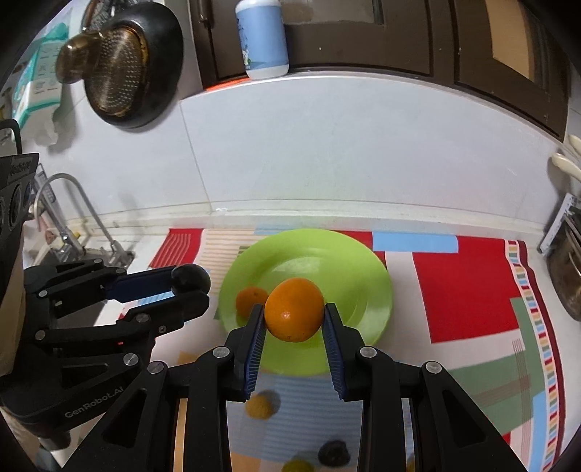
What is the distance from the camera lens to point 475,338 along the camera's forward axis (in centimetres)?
20.0

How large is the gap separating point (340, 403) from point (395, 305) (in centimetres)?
13.9

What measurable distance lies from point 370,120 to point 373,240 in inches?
6.91

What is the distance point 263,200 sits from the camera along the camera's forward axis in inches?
13.77

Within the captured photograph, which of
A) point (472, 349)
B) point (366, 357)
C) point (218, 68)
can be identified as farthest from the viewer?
point (218, 68)

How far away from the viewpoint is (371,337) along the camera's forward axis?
0.216 metres

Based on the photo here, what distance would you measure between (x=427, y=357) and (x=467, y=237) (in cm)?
23.0

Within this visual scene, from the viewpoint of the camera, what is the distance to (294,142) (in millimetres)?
274

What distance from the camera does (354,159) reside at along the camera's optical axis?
0.278m

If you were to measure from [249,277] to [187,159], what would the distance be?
213mm

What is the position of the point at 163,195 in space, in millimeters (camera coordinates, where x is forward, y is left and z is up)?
(364, 247, 104)

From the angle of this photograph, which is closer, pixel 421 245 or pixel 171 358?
pixel 171 358

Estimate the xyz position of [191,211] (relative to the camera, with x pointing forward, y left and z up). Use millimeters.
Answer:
(380, 190, 71)

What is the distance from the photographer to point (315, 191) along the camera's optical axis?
0.325 meters

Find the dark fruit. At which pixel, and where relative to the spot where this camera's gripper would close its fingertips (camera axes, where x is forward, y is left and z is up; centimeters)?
(191, 278), offset (0.0, 6.5, 1.9)

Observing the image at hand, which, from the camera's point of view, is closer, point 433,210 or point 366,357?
point 366,357

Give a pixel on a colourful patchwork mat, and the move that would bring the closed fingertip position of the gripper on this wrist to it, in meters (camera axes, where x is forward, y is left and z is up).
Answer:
(465, 283), offset (0.130, -0.254, -0.014)

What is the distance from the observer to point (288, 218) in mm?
348

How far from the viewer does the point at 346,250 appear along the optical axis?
0.314m
